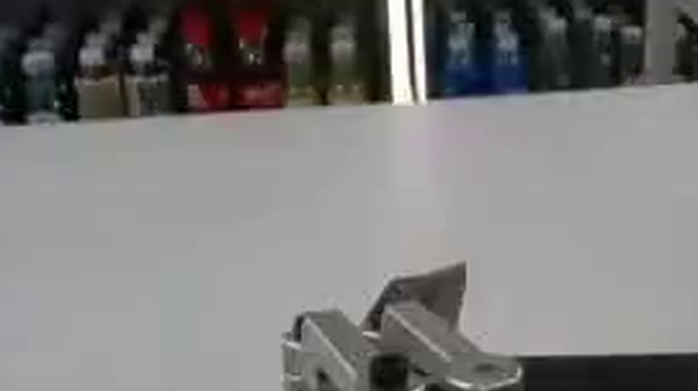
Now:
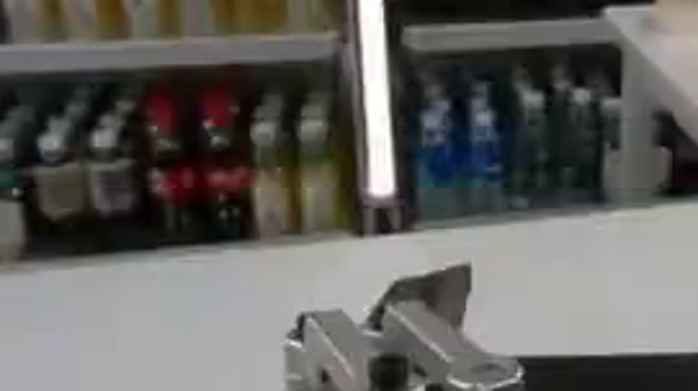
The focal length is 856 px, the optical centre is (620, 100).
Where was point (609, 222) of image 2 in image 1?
[669, 91]
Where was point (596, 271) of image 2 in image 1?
[664, 126]
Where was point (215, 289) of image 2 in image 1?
[318, 132]
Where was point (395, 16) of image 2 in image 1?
out of view
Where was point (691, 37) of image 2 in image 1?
out of view
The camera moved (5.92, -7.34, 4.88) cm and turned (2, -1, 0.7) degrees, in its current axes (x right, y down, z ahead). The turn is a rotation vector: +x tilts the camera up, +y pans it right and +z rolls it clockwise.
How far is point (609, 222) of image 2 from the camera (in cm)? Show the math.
Match in image 1: (669, 91)
Lens distortion: small
Without the rotation = (669, 91) rotated by (-2, 1, -0.7) degrees = (684, 120)
Shift in y = 120 − 222 = -102 px
Pixels from centre = 120 − 100 = 20 px
Depth = (focal length × move down − pixels from centre × move ahead) / shift = (856 × (-7.34) − 20 × 4.88) / (-102) = (-6283.04 − 97.6) / (-102) = -6380.64 / (-102) = 62.6 cm
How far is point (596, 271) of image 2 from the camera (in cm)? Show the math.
Match in image 1: (664, 126)
Lens distortion: small
Without the rotation = (664, 126) rotated by (-2, 1, -0.7) degrees = (680, 155)
Shift in y = 155 − 271 = -116 px
Pixels from centre = 155 − 100 = 55 px
Depth = (focal length × move down − pixels from centre × move ahead) / shift = (856 × (-7.34) − 55 × 4.88) / (-116) = (-6283.04 − 268.4) / (-116) = -6551.44 / (-116) = 56.5 cm
